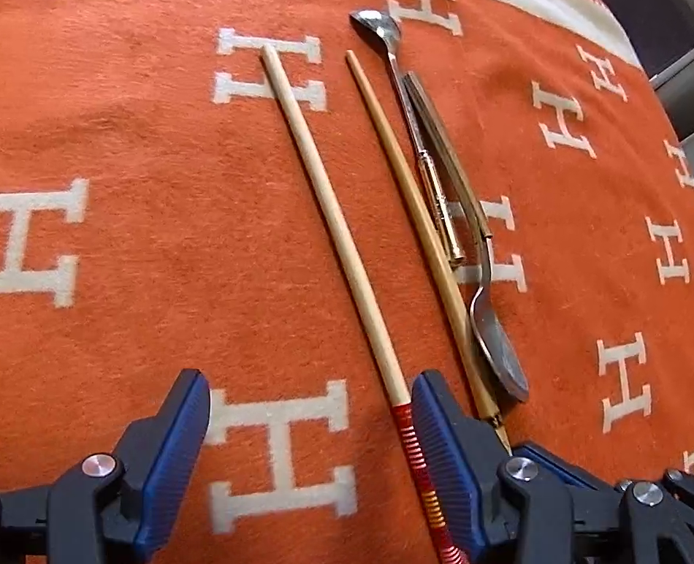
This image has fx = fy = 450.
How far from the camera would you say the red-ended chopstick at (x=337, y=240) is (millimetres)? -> 156 millimetres
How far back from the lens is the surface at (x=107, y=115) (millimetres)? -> 140 millimetres
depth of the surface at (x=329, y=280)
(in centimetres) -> 15.3 centimetres
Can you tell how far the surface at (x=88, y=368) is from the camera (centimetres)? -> 11.7 centimetres
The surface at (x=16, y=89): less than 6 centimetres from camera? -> no
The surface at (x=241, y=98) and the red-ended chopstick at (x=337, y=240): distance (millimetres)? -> 69 millimetres
